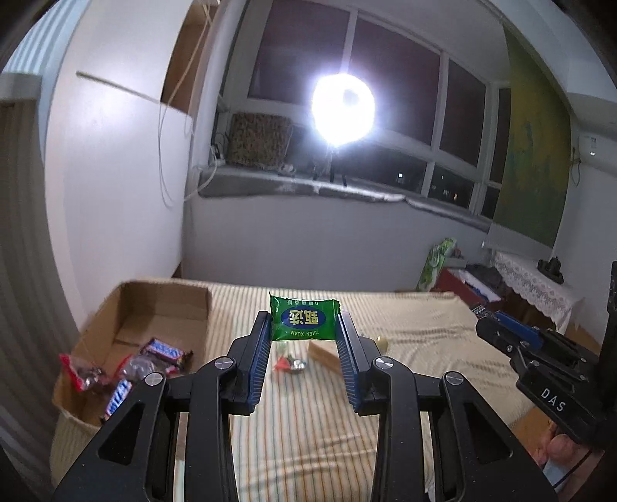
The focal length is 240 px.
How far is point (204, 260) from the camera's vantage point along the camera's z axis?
2.834ft

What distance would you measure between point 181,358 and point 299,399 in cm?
15.7

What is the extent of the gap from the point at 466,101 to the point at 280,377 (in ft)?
8.071

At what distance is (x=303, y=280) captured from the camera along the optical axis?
98.0cm

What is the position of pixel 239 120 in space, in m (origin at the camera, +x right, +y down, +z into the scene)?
(-0.400, -0.839, 1.255)

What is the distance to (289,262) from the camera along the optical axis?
935 millimetres

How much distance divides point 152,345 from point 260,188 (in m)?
0.649

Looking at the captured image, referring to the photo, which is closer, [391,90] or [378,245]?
[378,245]

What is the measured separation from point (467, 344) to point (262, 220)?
0.744 metres

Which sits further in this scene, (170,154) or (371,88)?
(371,88)

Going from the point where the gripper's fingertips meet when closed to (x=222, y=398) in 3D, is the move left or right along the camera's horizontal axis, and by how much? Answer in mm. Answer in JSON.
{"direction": "left", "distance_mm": 26}

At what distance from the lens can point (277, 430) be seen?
0.696 ft

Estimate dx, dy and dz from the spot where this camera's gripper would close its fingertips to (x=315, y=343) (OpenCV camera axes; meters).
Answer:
(0.016, 0.088, 0.193)

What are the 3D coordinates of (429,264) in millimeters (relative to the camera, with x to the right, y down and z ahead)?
(609, 35, 1050)

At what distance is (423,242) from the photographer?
1.016 m

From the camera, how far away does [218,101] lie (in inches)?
37.81

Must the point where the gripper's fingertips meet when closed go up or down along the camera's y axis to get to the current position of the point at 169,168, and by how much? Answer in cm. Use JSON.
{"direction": "up", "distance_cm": 28.0}

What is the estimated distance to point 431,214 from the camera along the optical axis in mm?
966

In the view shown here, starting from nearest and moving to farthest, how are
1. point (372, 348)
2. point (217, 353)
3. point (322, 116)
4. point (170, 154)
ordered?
point (372, 348) → point (217, 353) → point (170, 154) → point (322, 116)

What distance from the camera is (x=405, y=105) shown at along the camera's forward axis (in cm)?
143.8

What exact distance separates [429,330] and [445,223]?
0.779 metres

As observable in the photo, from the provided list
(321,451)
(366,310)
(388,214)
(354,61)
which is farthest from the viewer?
(354,61)

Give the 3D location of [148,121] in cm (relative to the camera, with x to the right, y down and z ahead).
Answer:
(-32.6, -28.4, 35.9)

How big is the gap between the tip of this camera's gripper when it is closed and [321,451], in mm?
187

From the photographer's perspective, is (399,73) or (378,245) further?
(399,73)

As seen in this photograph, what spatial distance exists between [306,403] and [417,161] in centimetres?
189.2

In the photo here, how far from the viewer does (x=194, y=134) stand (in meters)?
0.684
